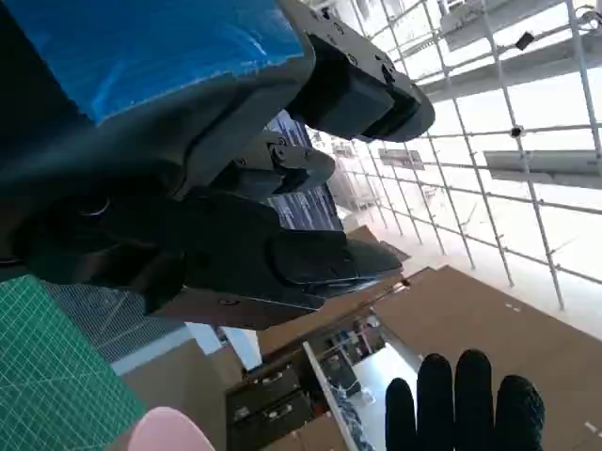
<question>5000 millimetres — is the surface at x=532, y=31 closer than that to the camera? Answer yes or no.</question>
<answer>Yes</answer>
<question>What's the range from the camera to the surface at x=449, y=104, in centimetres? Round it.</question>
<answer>328 centimetres</answer>
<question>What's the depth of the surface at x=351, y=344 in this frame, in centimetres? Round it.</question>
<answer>332 centimetres</answer>
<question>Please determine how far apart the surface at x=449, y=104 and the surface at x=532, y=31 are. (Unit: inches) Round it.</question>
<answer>41 inches</answer>
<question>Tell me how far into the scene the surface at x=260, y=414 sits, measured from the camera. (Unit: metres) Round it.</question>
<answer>2.71 metres</answer>
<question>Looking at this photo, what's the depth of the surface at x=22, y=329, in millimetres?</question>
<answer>331 millimetres</answer>
